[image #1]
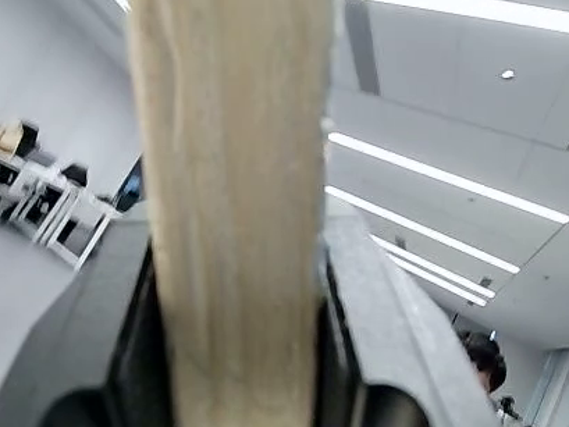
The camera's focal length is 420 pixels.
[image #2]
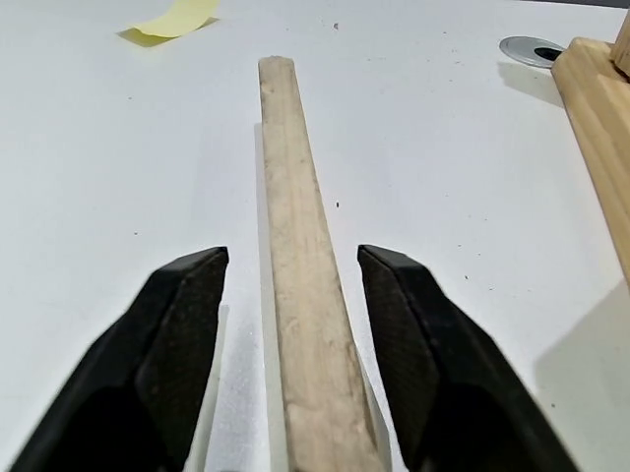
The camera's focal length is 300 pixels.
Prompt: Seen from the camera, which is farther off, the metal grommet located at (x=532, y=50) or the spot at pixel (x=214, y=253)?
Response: metal grommet located at (x=532, y=50)

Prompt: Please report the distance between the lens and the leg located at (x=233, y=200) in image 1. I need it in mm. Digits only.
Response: 58

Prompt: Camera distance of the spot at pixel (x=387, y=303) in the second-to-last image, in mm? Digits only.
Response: 62

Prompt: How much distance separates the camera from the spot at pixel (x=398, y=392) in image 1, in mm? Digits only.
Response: 56

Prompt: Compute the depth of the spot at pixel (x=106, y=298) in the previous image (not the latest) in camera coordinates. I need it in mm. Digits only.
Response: 59

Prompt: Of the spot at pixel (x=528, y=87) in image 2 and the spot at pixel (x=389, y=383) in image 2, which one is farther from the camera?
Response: spot at pixel (x=528, y=87) in image 2

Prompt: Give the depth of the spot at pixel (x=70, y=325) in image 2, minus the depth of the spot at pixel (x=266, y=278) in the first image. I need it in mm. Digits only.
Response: 55

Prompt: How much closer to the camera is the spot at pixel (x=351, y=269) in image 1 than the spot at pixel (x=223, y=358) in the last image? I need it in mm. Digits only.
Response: 44

